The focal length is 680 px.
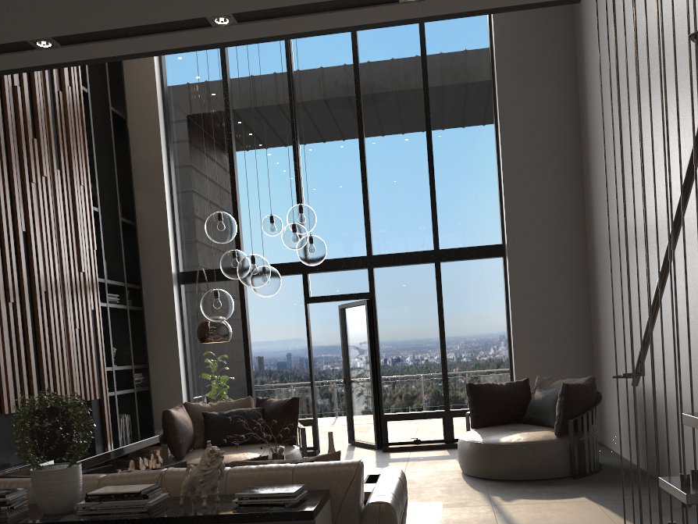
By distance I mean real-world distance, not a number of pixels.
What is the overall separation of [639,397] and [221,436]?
4184 millimetres

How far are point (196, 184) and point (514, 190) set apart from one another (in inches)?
163

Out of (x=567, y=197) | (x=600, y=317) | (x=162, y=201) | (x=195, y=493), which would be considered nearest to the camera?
(x=195, y=493)

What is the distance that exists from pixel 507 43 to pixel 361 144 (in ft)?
6.95

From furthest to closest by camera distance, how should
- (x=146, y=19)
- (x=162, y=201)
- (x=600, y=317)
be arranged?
(x=162, y=201) > (x=600, y=317) > (x=146, y=19)

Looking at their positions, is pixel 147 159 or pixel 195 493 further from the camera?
pixel 147 159

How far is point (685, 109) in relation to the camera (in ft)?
16.5

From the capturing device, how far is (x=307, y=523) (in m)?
2.68

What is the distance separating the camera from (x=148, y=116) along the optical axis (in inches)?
367

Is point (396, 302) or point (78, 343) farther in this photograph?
point (396, 302)

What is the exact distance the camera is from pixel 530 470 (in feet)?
19.7

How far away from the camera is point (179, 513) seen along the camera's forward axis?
2782 mm

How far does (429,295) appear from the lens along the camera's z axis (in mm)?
8828

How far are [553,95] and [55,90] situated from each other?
5.58m

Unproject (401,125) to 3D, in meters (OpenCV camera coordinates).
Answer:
(0.68, -1.71, 9.12)

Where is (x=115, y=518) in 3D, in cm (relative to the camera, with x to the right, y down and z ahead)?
(-99, 107, 277)

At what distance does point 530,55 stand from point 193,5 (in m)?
6.77

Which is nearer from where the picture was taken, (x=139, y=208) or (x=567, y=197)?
(x=567, y=197)

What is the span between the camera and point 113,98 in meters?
9.37

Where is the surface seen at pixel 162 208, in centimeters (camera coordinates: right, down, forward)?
(-241, -66, 916)

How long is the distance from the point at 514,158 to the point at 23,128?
5.37 metres

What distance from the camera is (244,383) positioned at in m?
9.02

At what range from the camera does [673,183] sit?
208 inches
